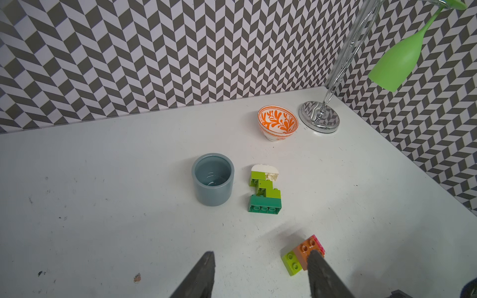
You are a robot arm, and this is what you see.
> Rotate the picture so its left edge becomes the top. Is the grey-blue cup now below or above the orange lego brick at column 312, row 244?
above
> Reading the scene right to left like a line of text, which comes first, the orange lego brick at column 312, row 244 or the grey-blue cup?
the orange lego brick
